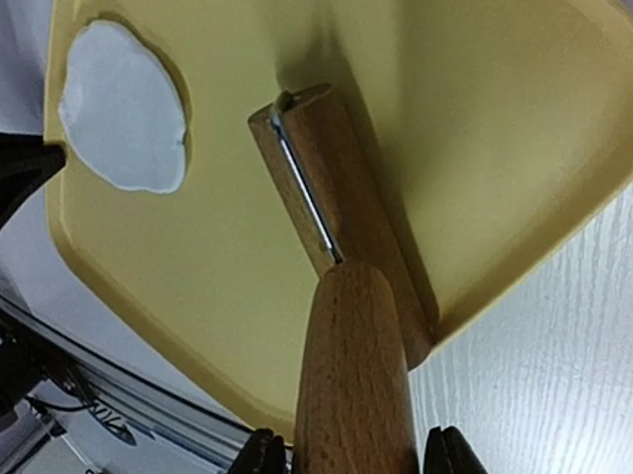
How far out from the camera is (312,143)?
0.145 meters

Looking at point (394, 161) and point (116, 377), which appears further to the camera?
point (116, 377)

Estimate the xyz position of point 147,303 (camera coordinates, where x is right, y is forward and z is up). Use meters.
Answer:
(-0.110, 0.319, -0.044)

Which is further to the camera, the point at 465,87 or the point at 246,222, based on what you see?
the point at 246,222

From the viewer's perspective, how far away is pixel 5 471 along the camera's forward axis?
0.658 metres

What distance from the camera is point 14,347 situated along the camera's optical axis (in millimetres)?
498

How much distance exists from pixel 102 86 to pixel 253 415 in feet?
0.714

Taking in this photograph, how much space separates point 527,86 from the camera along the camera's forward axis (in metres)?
0.128

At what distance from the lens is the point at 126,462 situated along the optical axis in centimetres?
63.8

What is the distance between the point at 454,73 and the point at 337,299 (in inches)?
2.81

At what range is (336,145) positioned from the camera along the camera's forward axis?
0.497 feet

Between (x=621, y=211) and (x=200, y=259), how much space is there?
0.637ft

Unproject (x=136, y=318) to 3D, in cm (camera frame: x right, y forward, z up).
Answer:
(-12.2, 33.1, -5.6)

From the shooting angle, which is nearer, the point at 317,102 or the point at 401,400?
the point at 401,400

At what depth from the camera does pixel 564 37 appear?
0.115 meters

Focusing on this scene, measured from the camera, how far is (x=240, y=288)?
25.1 cm

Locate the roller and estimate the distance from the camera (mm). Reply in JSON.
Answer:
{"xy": [345, 204], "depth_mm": 154}

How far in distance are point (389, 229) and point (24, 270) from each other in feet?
1.353
